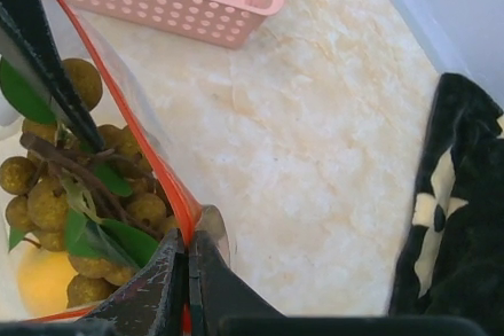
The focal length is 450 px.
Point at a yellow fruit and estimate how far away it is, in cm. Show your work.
Location: (16, 171)
Endpoints: (9, 193), (21, 156)
Size in the image = sqrt((21 - 9)^2 + (193 - 156)^2) = 39 px
True size: about 2.0 cm
Depth = focal length * true size / size in the image = 450 * 2.0 / 39 = 23.1 cm
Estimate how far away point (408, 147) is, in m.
0.495
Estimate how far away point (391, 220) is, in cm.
47.0
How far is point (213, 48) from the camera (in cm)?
46.2
